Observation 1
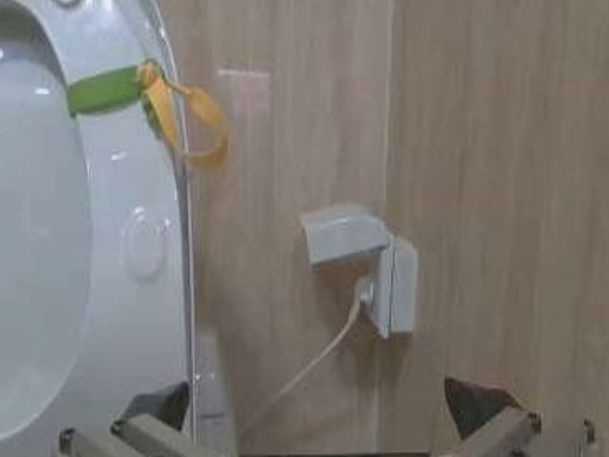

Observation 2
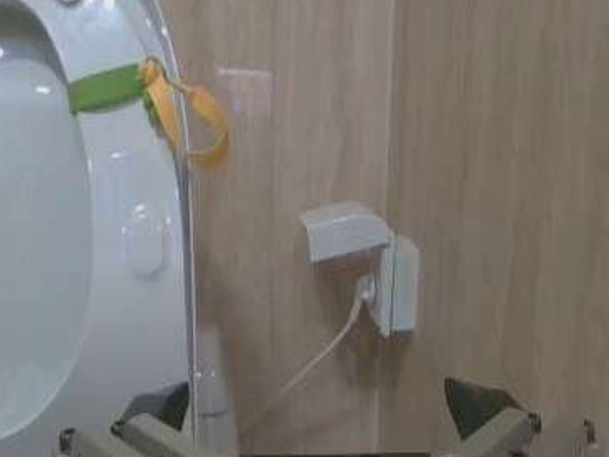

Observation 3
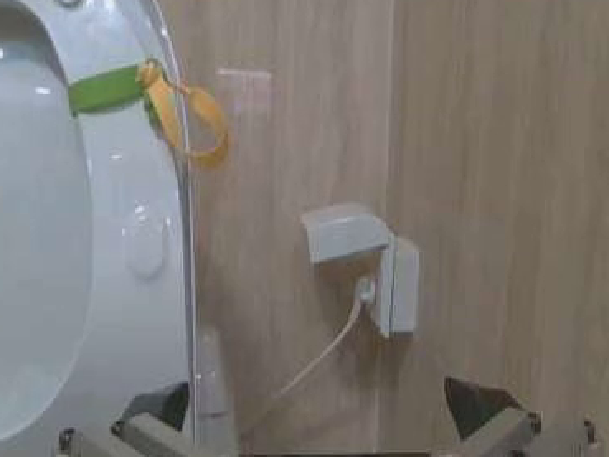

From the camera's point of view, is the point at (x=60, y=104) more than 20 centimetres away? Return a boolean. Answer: true
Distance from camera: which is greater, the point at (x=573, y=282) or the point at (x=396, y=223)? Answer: the point at (x=396, y=223)
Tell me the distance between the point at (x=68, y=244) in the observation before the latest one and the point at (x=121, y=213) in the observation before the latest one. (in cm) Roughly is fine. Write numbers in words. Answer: nine centimetres
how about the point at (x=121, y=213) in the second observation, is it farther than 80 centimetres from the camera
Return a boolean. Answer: false
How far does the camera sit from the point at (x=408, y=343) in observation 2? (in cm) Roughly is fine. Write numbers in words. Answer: seventy-five centimetres
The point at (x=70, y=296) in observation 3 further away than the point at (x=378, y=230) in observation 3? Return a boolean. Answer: false
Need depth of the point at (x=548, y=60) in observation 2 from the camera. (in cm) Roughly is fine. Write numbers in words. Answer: forty-seven centimetres
